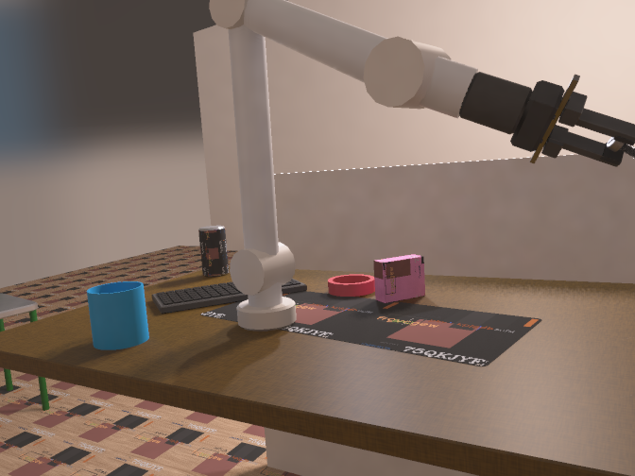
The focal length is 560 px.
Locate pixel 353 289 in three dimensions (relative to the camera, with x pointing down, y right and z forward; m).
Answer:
(0.100, 0.070, 1.093)

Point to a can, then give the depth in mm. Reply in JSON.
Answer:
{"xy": [214, 251], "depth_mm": 1364}

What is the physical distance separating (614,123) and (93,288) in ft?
2.480

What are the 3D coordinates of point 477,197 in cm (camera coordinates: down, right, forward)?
(-9.4, 37.6, 135.2)

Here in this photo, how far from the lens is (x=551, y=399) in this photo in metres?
0.607

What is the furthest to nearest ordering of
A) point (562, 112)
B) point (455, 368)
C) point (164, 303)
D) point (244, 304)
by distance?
point (164, 303), point (244, 304), point (455, 368), point (562, 112)

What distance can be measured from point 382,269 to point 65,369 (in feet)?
1.803

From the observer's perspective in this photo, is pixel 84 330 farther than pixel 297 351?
Yes

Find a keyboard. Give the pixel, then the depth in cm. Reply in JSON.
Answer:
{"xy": [210, 296], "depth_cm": 110.0}

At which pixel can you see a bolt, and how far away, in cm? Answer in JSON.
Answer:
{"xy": [627, 148], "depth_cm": 60.9}

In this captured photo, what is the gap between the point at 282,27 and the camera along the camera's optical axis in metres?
0.774

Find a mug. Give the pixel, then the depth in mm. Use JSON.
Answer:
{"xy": [117, 315], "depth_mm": 846}

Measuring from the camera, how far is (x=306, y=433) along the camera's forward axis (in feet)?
1.992

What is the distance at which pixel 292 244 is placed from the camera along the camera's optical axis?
63.70 inches

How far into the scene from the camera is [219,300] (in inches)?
43.02

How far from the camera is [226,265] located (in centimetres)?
138.9

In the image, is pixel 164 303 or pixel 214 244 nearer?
pixel 164 303

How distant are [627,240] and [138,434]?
67.24 inches

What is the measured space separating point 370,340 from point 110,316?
1.302 feet

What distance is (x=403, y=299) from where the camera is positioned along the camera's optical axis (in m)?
1.046

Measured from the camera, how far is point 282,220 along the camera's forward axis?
5.324ft
